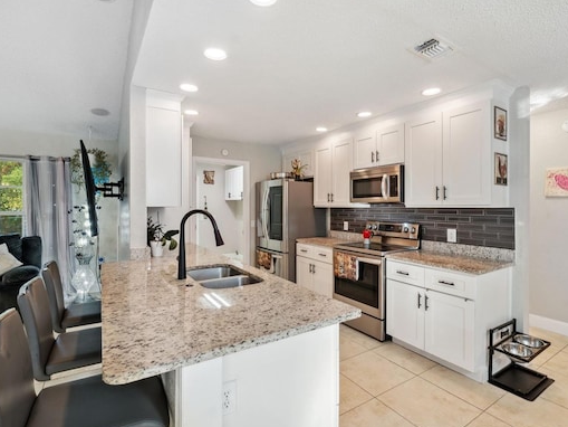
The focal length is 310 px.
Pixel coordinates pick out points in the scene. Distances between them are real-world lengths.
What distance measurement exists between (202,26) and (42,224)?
438cm

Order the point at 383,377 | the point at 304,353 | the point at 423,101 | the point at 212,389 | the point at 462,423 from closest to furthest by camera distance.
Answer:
the point at 212,389
the point at 304,353
the point at 462,423
the point at 383,377
the point at 423,101

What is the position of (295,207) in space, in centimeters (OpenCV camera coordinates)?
(17, -9, 436)

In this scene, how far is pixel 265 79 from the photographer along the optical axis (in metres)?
2.46

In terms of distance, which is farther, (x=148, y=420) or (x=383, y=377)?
(x=383, y=377)

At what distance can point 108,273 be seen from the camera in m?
2.16

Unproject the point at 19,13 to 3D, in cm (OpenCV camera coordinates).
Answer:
(-180, -136, 217)

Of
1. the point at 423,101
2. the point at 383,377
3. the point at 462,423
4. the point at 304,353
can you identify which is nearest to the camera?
the point at 304,353

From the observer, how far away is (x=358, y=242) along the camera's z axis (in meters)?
4.02

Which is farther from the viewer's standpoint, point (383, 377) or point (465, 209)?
point (465, 209)

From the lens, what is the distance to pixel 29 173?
4.56m

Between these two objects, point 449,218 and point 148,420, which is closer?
point 148,420

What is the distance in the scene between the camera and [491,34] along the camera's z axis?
1729 mm

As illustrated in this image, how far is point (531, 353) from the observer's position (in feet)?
7.53

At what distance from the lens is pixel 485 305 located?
7.74ft

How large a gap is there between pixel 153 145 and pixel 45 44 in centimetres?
109

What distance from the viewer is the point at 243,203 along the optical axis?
4.92 metres

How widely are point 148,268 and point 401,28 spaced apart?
2251 millimetres

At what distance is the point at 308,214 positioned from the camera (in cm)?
451

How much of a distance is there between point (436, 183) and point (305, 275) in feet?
6.65

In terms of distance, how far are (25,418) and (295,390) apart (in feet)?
3.01

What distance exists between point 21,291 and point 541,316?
449 centimetres

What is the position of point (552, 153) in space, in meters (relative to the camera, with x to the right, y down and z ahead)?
(2.87, -0.64, 3.17)
